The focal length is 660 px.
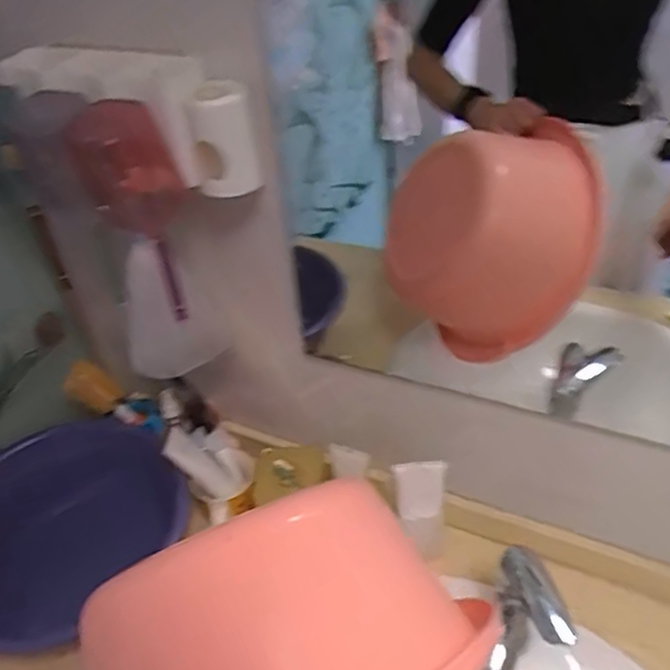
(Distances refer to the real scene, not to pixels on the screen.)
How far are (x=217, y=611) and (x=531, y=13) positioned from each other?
1036 mm

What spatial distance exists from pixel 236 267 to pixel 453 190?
0.39 metres

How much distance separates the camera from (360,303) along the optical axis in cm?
130.1

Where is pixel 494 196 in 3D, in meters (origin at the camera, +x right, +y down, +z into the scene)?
(0.210, -0.183, 0.873)

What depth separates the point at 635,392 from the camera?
1.07m

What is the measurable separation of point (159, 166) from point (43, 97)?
14.3cm

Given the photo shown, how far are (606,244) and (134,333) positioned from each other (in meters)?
0.94

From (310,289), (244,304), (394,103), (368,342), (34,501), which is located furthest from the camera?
(394,103)

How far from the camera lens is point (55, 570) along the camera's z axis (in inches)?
35.32

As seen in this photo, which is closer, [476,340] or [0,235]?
[0,235]

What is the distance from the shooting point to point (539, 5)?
1076mm

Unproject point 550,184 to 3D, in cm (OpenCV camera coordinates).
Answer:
(27.0, -18.8, 83.0)

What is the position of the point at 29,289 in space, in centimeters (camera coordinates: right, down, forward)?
(-42.0, -6.2, 89.0)

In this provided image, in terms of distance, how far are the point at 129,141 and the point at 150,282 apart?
0.688ft

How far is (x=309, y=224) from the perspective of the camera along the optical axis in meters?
1.73

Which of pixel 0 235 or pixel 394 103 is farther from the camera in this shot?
pixel 394 103

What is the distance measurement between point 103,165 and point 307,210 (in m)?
1.17

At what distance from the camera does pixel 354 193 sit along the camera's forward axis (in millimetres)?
1905

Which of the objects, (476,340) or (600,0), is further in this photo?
(600,0)

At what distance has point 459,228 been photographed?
3.087 feet

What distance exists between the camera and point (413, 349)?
1164 millimetres

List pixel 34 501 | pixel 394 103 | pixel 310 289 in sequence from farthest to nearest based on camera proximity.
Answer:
pixel 394 103
pixel 310 289
pixel 34 501

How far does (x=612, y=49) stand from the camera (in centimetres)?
113.1
